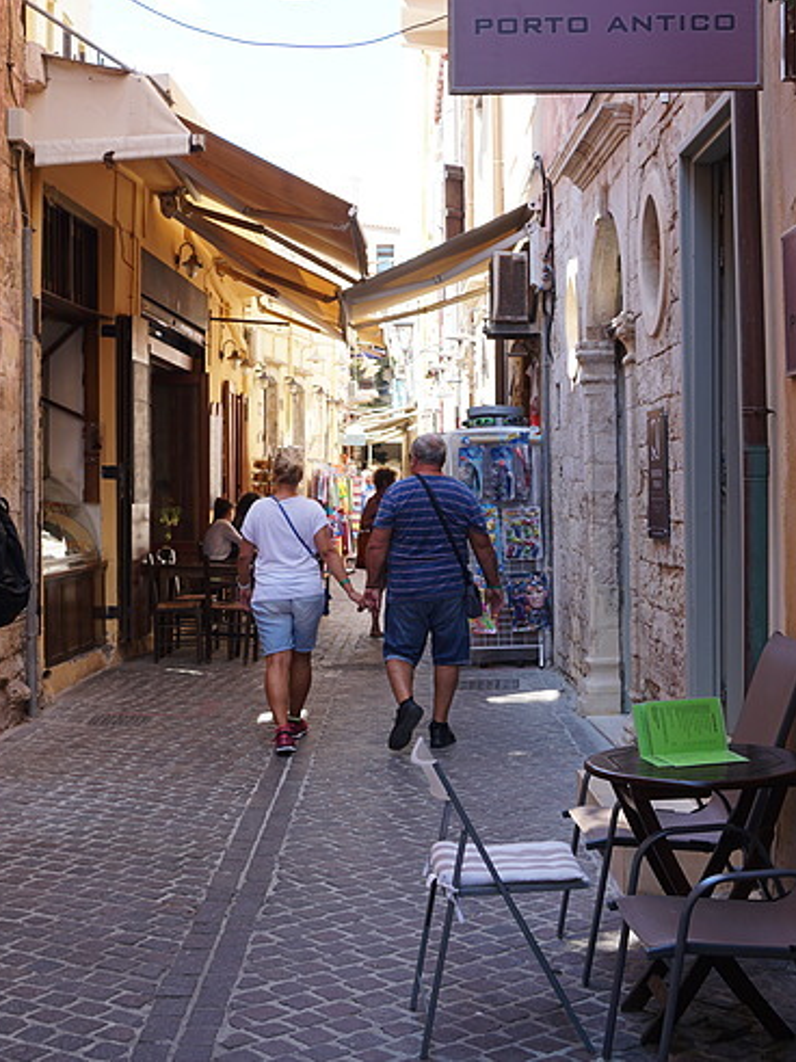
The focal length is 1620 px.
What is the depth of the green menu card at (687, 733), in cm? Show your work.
Endpoints: (633, 707), (742, 759)
True span ≈ 32.4 cm
Apparent span = √((742 − 633)² + (759 − 707)²) = 121 px
Distance from the camera = focal length × true span ÷ apparent span = 1620 × 32.4 ÷ 121 = 433.8 cm
